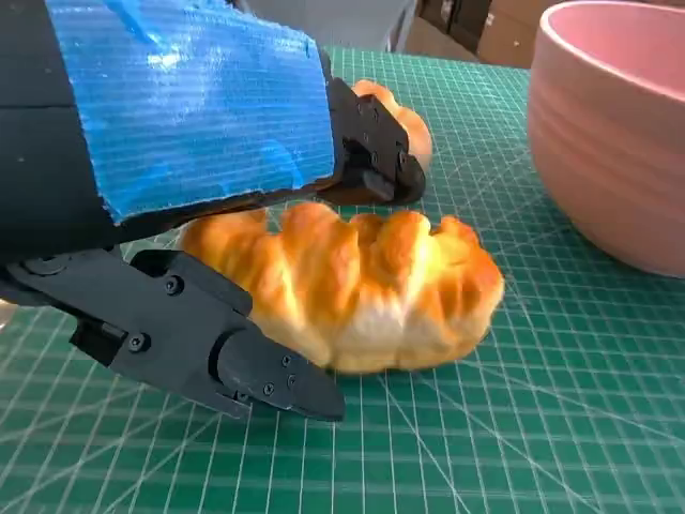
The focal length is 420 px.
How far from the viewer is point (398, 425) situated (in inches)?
5.53

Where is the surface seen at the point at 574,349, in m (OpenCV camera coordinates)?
(0.096, 0.037, 0.172)

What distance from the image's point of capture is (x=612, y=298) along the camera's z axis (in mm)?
196

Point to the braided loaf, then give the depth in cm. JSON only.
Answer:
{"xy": [353, 281], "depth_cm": 12.6}

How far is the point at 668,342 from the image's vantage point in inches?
7.10

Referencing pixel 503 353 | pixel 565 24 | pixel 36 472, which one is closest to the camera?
pixel 36 472

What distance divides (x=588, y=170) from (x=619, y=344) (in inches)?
2.96

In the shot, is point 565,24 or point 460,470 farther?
point 565,24

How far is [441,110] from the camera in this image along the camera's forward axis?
326 millimetres

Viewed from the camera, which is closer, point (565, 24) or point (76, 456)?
point (76, 456)

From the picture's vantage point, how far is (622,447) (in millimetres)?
144

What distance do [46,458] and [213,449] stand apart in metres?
0.048

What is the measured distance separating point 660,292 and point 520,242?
0.069 metres

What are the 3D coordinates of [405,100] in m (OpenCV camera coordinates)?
(0.051, -0.127, 0.333)

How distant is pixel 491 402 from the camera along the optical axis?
15.1 centimetres

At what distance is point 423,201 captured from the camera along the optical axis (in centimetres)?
23.5

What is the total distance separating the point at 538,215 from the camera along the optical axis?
239 mm

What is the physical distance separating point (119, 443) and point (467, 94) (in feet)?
1.142
